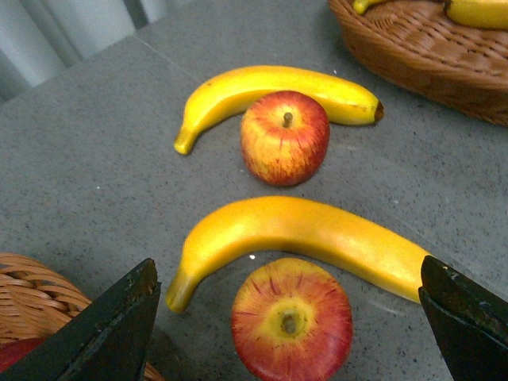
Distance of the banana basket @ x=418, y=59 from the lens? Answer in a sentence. The banana basket @ x=418, y=59 sits about 26.1 cm away.
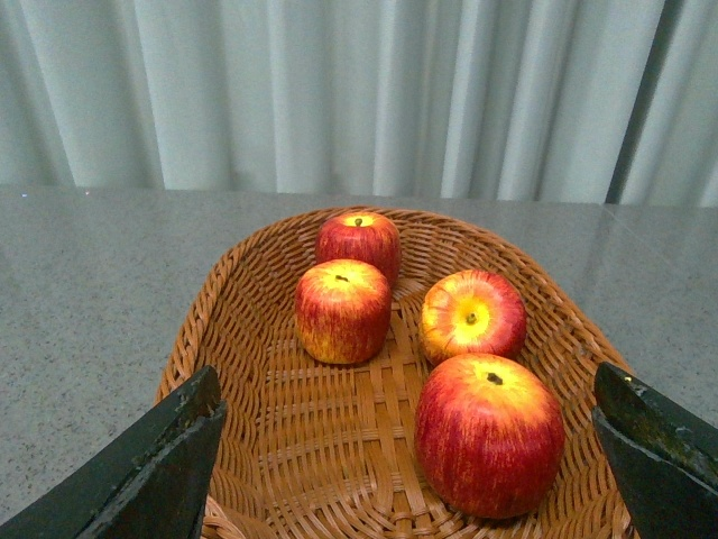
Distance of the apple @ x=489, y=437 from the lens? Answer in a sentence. The apple @ x=489, y=437 sits about 18.7 cm away.
